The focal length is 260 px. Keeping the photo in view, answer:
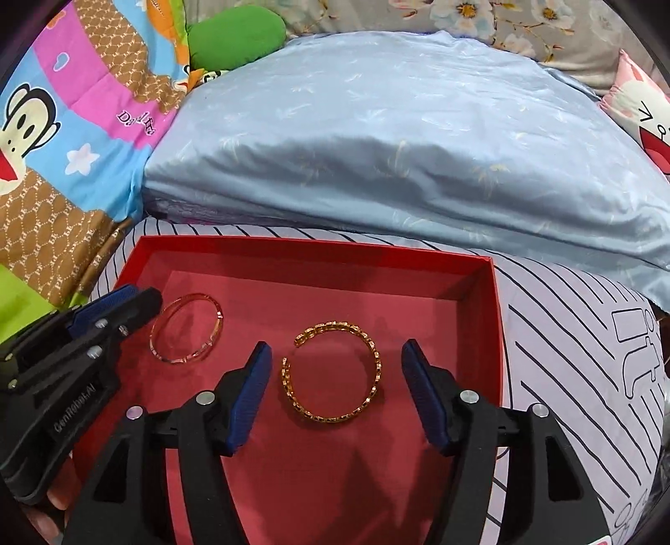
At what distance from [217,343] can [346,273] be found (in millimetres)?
100

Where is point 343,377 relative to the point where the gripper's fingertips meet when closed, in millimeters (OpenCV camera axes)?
(3, 18, 12)

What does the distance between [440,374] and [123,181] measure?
0.42 m

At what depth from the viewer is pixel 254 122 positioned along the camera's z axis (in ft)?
0.84

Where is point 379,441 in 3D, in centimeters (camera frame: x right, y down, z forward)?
(2.3, 8.6, 12.0)

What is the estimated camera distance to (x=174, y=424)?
6.4cm

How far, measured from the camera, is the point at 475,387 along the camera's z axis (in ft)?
0.36

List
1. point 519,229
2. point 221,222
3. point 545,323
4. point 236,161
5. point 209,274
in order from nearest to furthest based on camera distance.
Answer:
point 545,323 < point 209,274 < point 519,229 < point 236,161 < point 221,222

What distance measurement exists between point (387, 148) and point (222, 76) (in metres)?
0.67

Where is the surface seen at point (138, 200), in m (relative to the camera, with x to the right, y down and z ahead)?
(-0.295, -0.123, 0.291)

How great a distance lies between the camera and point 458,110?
0.23 m

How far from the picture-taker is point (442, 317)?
15.0 centimetres

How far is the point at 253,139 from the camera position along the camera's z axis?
0.23m

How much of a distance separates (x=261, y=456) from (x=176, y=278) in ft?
0.53

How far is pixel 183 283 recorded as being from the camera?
192 mm

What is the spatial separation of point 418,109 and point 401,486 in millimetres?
330

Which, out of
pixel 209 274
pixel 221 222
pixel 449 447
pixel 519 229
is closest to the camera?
pixel 449 447

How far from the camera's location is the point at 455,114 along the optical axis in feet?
0.73

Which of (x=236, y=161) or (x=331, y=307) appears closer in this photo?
(x=331, y=307)

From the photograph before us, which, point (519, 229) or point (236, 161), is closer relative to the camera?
point (519, 229)

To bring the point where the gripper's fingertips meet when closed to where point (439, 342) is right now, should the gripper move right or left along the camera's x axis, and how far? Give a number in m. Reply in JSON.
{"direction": "right", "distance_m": 0.060}

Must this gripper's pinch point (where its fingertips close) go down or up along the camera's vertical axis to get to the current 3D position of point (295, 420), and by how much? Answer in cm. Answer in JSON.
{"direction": "down", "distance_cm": 4.2}

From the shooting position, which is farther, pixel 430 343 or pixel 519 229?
pixel 519 229

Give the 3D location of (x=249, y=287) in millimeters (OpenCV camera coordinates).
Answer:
(-62, 4, 180)

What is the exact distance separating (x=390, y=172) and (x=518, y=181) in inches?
4.89

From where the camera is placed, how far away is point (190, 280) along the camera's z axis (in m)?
0.19

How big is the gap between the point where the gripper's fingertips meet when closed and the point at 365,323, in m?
0.03
